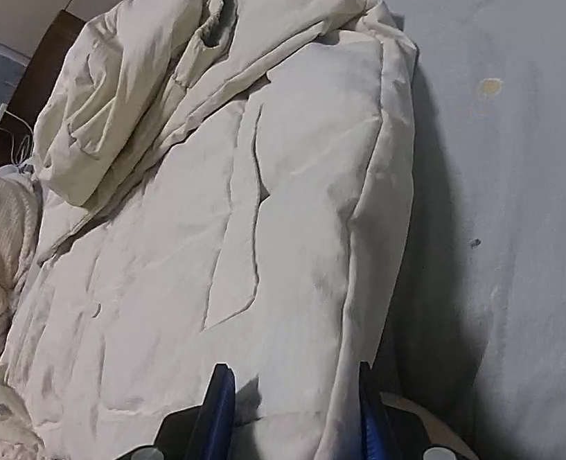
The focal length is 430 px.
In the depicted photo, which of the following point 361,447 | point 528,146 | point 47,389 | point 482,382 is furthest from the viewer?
point 47,389

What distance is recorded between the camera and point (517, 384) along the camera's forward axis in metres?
0.124

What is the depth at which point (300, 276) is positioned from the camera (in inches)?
5.06

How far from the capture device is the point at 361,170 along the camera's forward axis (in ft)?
0.478

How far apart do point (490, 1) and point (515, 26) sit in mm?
28

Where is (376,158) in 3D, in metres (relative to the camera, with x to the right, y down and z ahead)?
(0.033, -0.026, 0.149)

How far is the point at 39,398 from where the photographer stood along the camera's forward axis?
13.98 inches

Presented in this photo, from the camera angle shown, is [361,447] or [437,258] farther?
[437,258]

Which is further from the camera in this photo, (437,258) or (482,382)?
(437,258)

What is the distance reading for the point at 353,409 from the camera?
0.092 meters

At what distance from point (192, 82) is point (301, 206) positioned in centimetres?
23.1

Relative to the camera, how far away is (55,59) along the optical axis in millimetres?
1340

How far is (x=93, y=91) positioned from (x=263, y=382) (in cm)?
35.3

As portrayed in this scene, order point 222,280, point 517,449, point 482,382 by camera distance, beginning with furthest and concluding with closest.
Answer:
1. point 222,280
2. point 482,382
3. point 517,449

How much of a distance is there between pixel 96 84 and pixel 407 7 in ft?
0.914

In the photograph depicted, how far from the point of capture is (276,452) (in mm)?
87

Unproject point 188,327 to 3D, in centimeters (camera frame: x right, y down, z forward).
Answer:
(-4.5, 4.5, 19.3)

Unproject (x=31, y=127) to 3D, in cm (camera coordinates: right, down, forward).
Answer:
(-109.9, -47.9, 161.4)

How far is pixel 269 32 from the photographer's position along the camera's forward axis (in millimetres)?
275

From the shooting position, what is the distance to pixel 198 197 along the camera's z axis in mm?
273

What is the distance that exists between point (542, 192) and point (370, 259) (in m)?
0.082

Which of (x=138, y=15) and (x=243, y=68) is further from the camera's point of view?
(x=138, y=15)

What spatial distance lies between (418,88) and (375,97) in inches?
2.29
